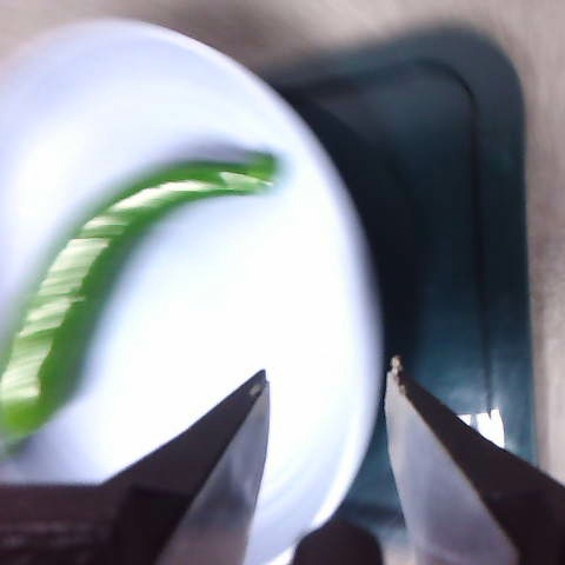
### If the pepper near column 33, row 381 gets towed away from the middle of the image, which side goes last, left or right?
right

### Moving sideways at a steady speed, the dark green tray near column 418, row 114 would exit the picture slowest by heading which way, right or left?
left

